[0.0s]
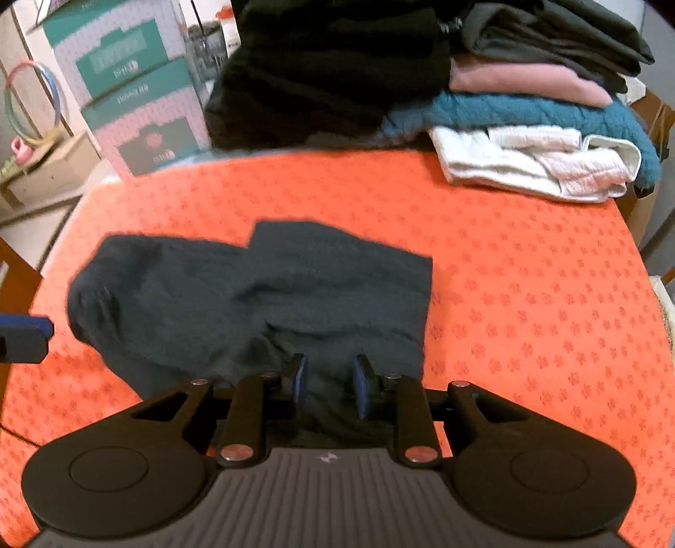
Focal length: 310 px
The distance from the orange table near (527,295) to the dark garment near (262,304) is 0.22 m.
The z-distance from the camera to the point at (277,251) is 0.22 m.
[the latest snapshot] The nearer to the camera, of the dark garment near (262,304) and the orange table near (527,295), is the dark garment.
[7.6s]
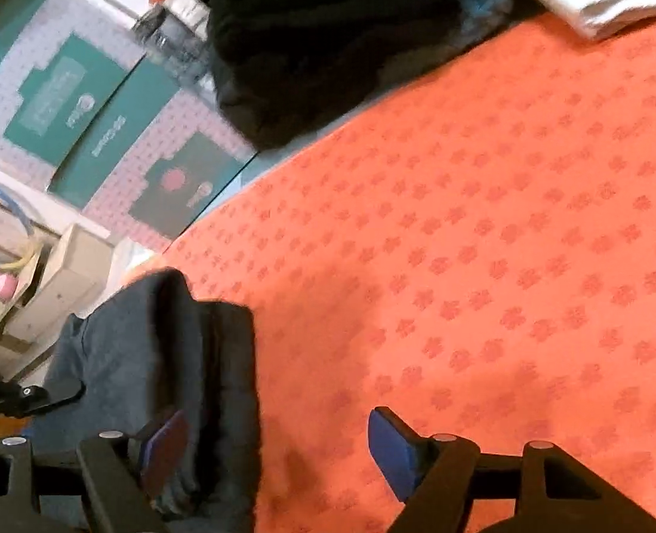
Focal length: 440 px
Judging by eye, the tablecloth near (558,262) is 0.21 m from the camera.
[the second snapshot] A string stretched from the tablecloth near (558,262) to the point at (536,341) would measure 0.04 m.
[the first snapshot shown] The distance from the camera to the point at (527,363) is 0.21 m.
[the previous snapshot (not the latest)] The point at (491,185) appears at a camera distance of 0.30 m.
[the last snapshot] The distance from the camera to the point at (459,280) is 0.24 m.
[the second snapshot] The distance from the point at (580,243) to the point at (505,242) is 0.04 m.
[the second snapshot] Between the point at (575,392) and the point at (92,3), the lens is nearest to the point at (575,392).
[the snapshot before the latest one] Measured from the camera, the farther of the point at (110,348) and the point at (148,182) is the point at (148,182).
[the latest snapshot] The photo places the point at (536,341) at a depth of 0.20 m.
